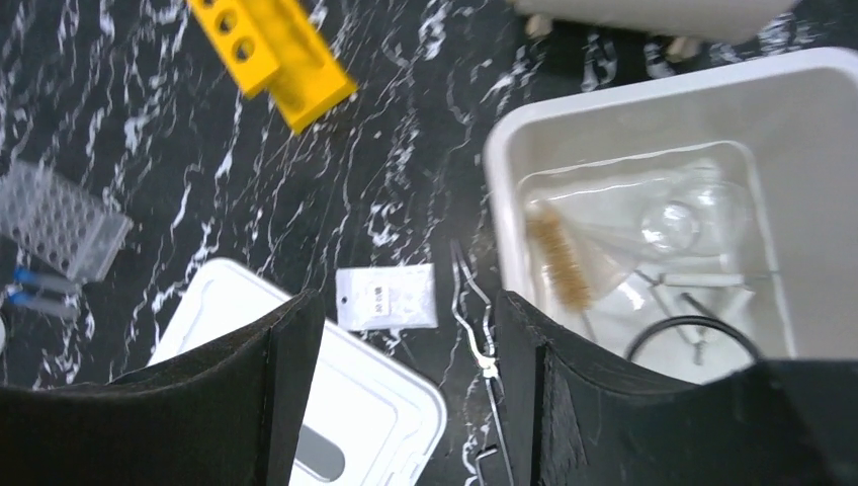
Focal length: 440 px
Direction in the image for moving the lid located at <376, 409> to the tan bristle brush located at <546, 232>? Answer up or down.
up
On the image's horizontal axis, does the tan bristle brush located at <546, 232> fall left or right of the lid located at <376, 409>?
right
